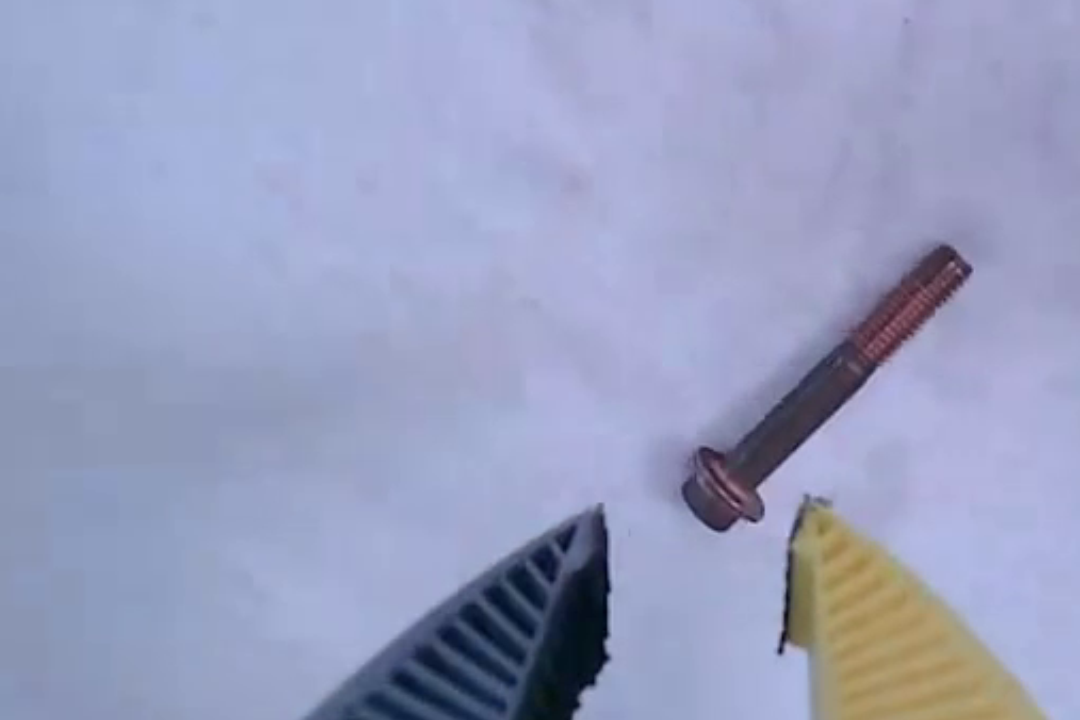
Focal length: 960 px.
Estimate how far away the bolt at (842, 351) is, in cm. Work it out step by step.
Real span ≈ 7.7 cm
Edge pixels: (698, 519), (931, 250)
Span in the image = sqrt((931 - 698)^2 + (519 - 250)^2) = 356 px
Distance = focal length * real span / span in the image = 960 * 7.7 / 356 = 20.8 cm
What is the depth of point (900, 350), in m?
0.20
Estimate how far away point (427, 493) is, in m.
0.22
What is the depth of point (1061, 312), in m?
0.20
